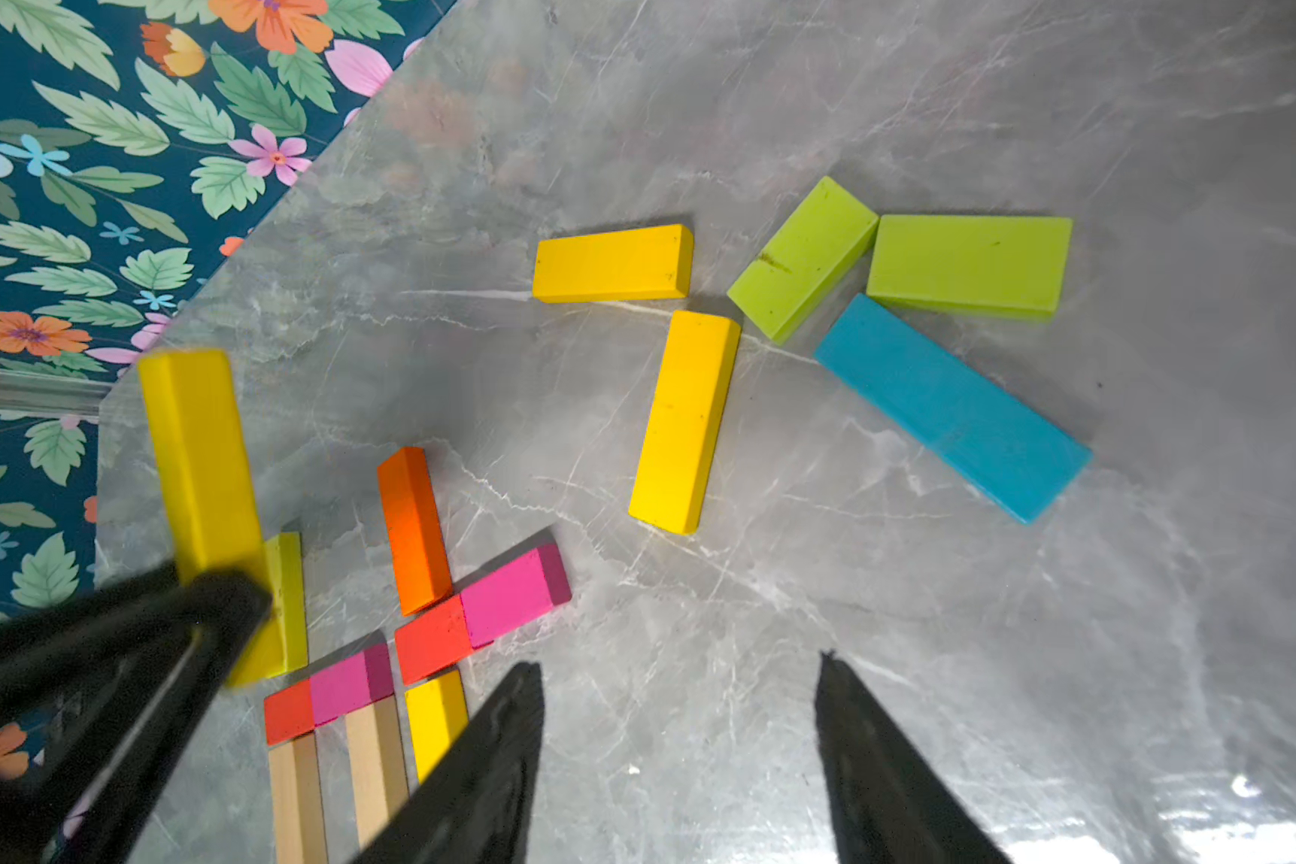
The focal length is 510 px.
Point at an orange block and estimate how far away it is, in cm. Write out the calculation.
Pixel: (411, 529)
Opposite edges: (399, 450), (428, 606)
Size in the image = √((428 - 399)² + (606 - 450)²) = 159 px
Real size ≈ 9.0 cm
Depth = focal length × real size / size in the image = 510 × 9.0 / 159 = 28.9 cm
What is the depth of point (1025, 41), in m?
0.190
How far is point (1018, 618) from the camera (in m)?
0.170
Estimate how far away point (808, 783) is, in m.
0.194
